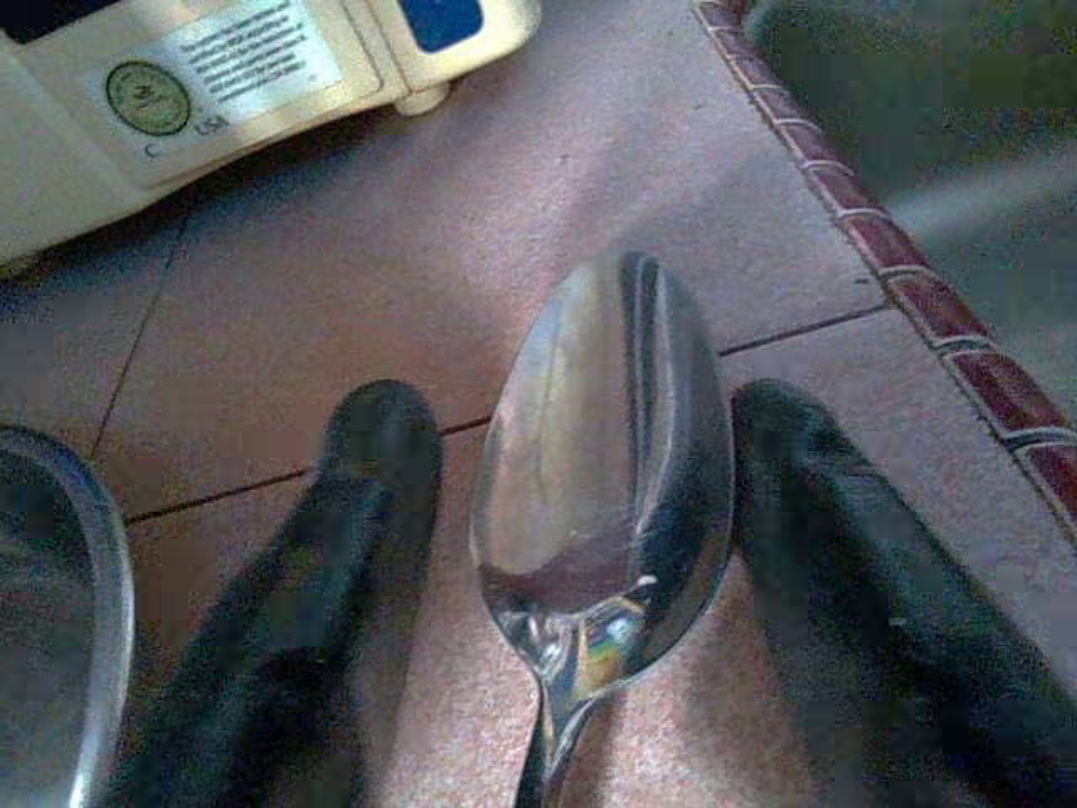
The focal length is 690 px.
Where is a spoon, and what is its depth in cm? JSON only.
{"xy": [608, 489], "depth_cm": 9.5}
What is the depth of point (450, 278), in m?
0.164
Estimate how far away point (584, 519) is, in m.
0.094
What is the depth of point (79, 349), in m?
0.192
